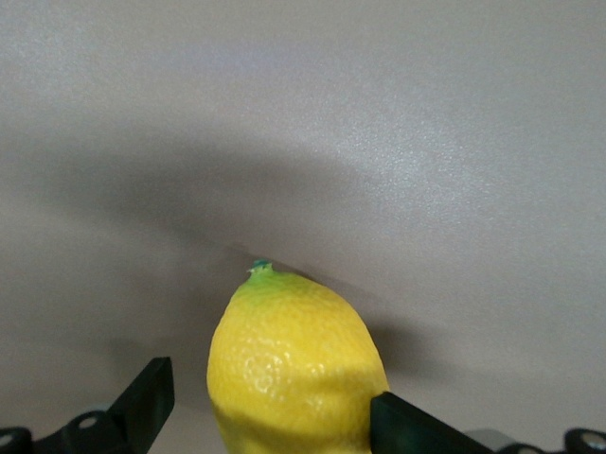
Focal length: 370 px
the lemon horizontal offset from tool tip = right: 7mm
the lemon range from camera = 112mm
